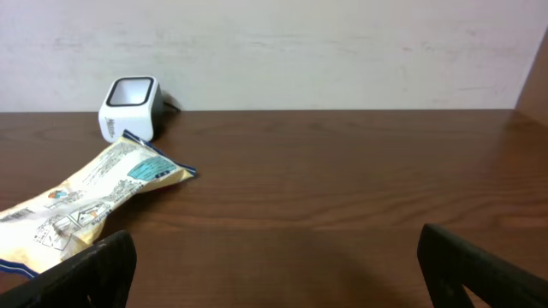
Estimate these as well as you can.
Horizontal alignment with the small white scanner requires moving which way, left or right?
left
find the forward offset of the small white scanner from the fingertips along the gripper's pointing direction
(in centimetres) Number only.
38
